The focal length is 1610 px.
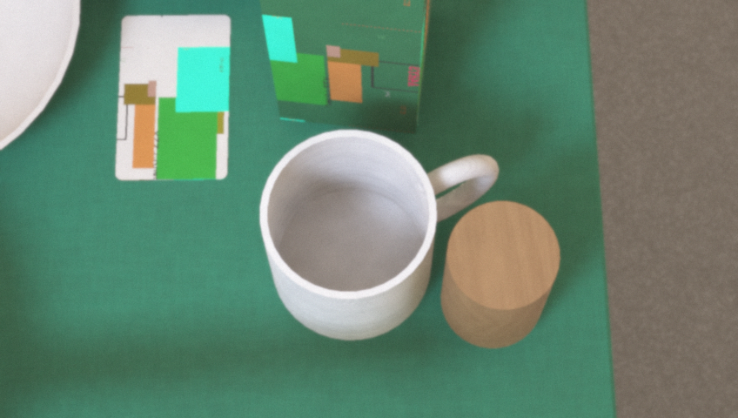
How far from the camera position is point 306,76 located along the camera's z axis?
72.8 centimetres

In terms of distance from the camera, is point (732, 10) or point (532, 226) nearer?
point (532, 226)

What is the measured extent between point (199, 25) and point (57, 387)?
0.19 m

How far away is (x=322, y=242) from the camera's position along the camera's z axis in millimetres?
765

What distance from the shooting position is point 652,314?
1.63m

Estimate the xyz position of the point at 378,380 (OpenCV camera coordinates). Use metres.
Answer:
(0.004, 0.080, 0.749)

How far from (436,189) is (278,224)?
8.1cm

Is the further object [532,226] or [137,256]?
[137,256]

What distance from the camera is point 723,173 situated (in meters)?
1.68

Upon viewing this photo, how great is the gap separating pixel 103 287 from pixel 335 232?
0.11 metres

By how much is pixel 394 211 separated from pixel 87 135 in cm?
15.5

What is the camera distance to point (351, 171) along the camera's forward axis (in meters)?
0.74

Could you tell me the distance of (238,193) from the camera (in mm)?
777

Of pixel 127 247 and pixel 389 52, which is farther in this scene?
pixel 127 247

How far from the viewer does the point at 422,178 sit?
694 millimetres

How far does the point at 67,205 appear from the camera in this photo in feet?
2.54

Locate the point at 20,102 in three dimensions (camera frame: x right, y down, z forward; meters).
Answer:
(-0.168, -0.051, 0.774)
